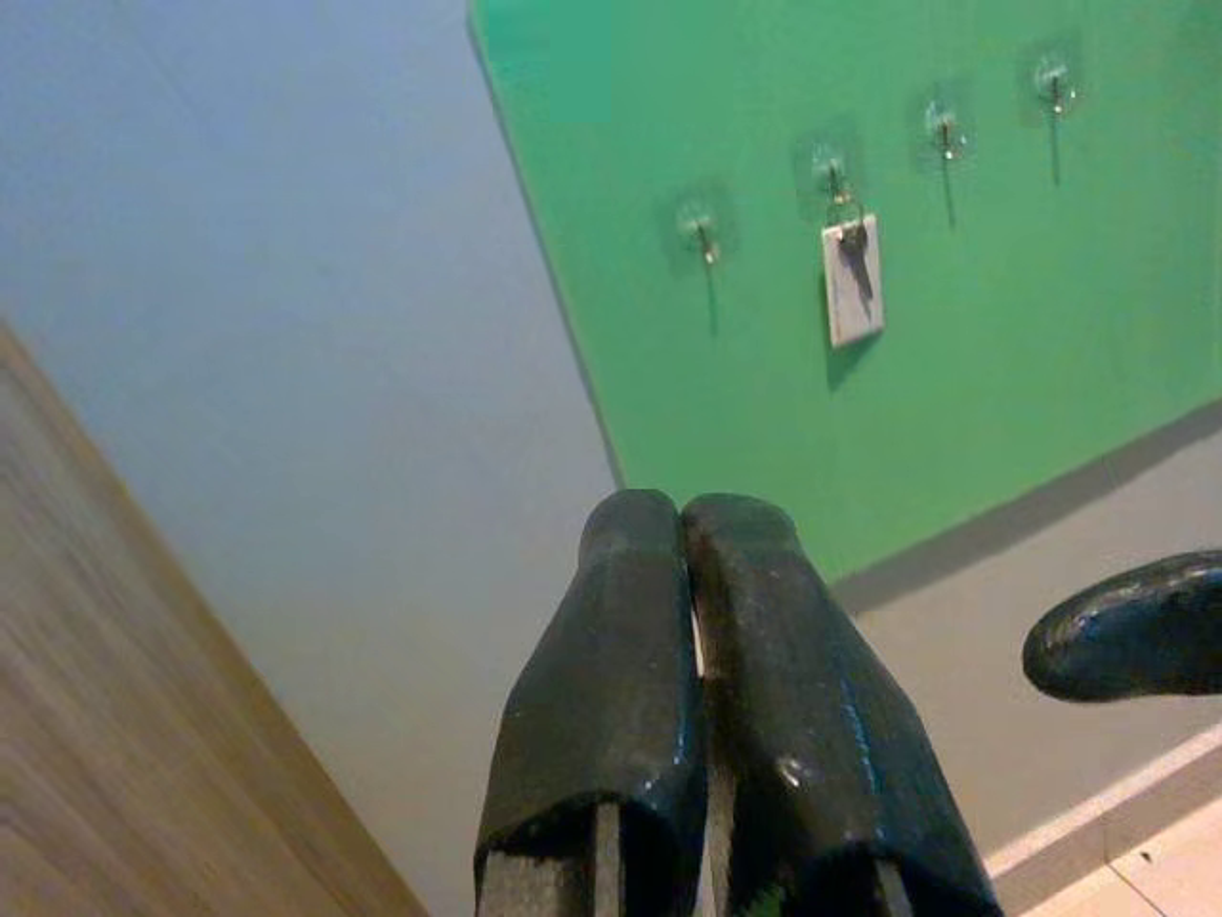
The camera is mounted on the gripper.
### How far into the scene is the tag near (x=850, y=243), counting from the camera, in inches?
It's 20.4 inches away.

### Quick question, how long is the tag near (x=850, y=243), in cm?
It's about 8.0 centimeters long.

